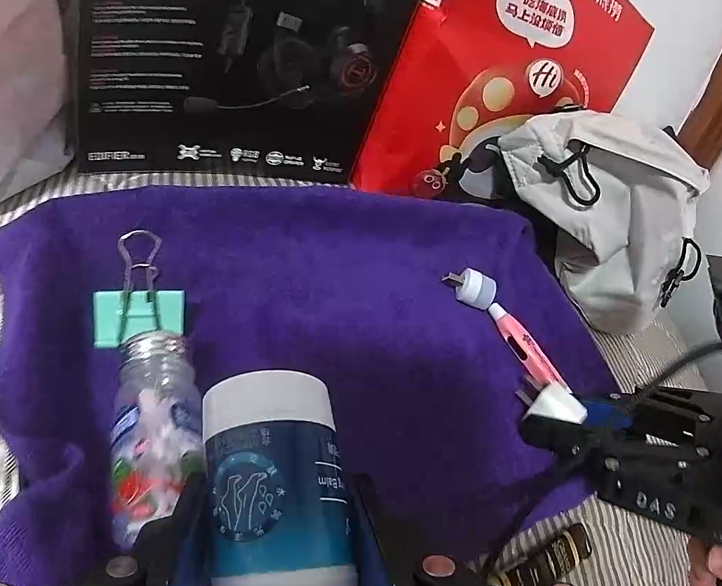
Comparing the red paper bag located at <510, 42> with the spot at pixel <159, 523>, the nearer to the camera is the spot at pixel <159, 523>.
The estimated depth of the black headset box located at <242, 29> from the camera is 22.6 cm.
The camera sees the small brown bottle located at <546, 562> at a depth of 17.4 cm.
Between the spot at pixel <12, 409> and the pink flashlight earpick located at <524, 343>, the one that comes first in depth is the spot at pixel <12, 409>.
The spot at pixel <292, 218> lies at roughly 25.4 cm from the camera.
The camera's distance to the purple towel located at <320, 281> comes out to 25.1 cm.
